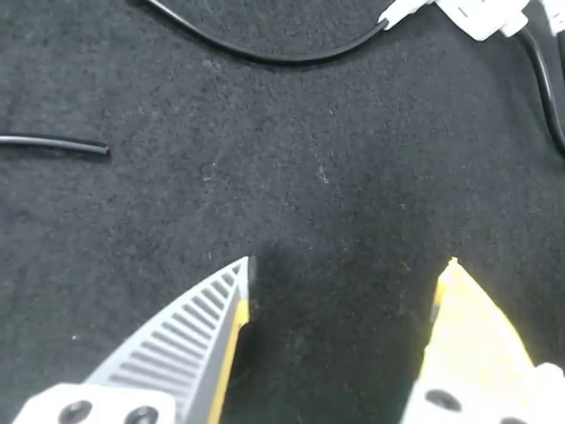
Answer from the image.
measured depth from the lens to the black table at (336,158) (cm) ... 17.9
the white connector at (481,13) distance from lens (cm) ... 20.5
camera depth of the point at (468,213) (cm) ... 19.5
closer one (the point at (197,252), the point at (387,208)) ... point at (197,252)
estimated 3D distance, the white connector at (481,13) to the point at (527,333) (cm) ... 16.0
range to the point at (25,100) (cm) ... 14.3
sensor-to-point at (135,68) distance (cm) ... 15.9
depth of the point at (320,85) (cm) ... 18.5
